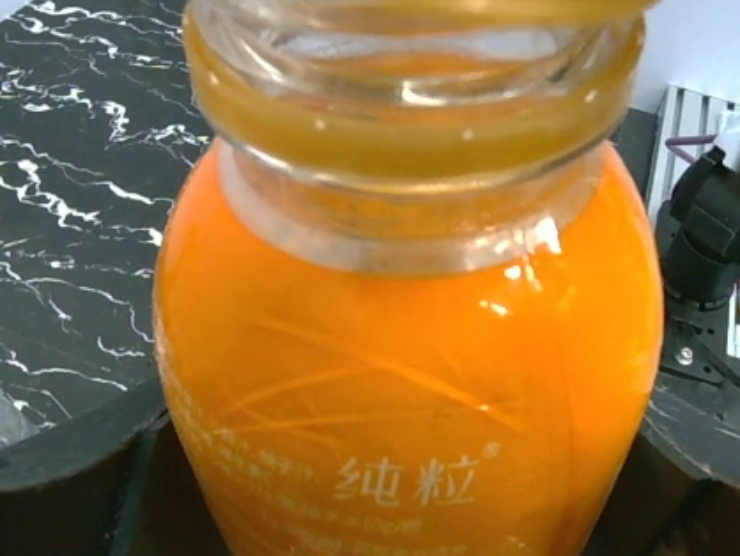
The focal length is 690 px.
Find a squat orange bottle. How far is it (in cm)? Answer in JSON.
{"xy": [409, 277], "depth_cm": 6.4}
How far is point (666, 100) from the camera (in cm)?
81.2
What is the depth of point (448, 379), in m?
0.066
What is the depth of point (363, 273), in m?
0.064
